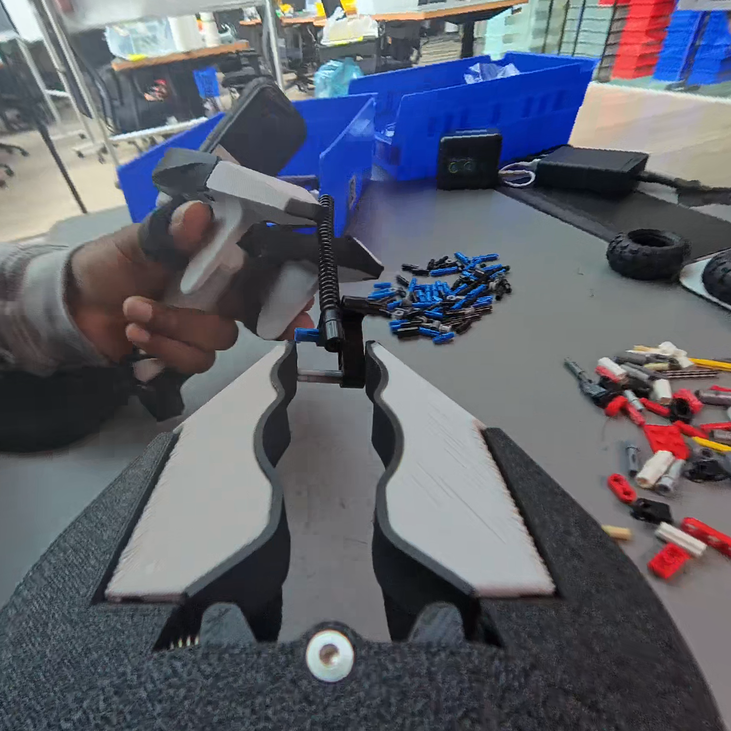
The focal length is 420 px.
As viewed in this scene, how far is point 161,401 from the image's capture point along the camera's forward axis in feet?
0.821

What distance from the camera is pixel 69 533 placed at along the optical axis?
2.59 inches

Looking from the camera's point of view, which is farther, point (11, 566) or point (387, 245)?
point (387, 245)

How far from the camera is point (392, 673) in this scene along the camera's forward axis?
1.91 inches

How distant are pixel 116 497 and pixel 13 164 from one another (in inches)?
225.14

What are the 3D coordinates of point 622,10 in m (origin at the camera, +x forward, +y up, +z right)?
(4.219, 3.248, 2.337)

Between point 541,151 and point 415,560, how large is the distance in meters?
0.713

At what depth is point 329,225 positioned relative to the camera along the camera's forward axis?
0.156 metres

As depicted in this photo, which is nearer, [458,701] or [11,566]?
[458,701]

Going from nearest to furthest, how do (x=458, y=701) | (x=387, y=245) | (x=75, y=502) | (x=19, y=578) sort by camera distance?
(x=458, y=701) < (x=19, y=578) < (x=75, y=502) < (x=387, y=245)

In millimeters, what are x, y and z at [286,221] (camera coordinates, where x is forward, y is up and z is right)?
(164, 56, -31)

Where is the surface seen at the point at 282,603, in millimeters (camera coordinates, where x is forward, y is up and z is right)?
(183, -109, -38)

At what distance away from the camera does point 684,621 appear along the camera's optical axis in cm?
17.1

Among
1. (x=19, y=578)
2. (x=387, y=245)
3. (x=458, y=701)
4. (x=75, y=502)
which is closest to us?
(x=458, y=701)

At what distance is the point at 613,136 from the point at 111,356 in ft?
11.928

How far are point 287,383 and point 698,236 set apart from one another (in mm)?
462

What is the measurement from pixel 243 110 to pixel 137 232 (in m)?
0.104

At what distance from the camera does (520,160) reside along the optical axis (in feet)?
2.047

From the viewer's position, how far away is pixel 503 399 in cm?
27.2

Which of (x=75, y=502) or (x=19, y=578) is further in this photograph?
(x=75, y=502)

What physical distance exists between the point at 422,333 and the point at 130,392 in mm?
225

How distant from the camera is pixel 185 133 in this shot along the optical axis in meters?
0.502

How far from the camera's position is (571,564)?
0.068m
